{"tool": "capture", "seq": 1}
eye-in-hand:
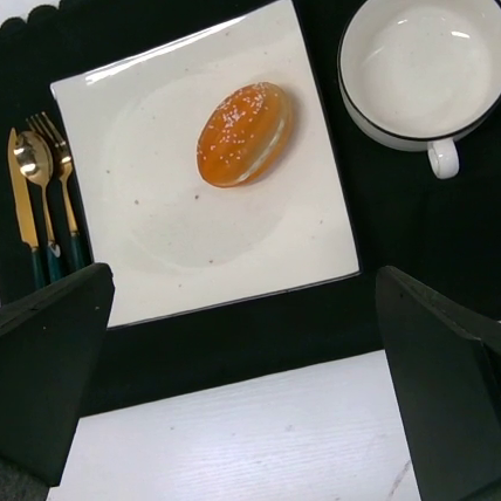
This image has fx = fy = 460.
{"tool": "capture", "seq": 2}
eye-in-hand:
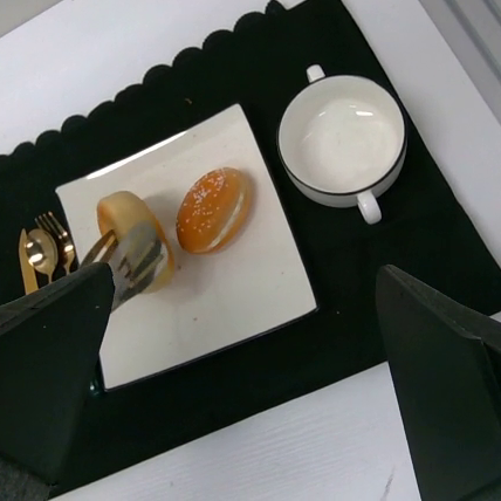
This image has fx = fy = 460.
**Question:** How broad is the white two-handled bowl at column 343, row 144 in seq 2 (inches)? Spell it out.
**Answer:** four inches

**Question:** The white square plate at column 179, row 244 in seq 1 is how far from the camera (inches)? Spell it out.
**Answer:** fourteen inches

